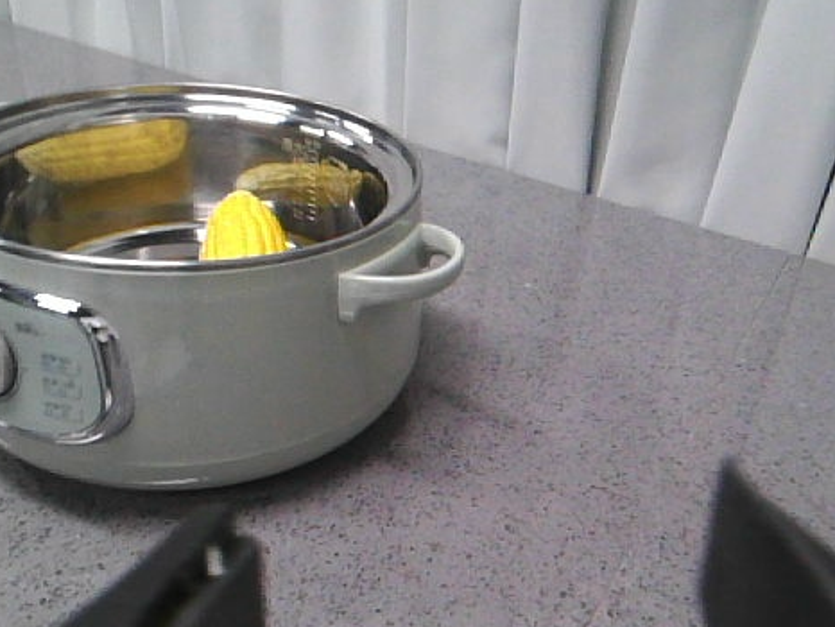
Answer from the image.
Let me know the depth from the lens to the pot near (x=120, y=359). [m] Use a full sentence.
The range from the camera to the pot near (x=120, y=359) is 0.362 metres.

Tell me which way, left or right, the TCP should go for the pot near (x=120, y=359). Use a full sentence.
Relative to the gripper, the pot near (x=120, y=359) is on the left.

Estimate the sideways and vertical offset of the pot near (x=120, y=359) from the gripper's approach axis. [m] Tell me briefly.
You'd move 0.143 metres to the left and 0.071 metres down.

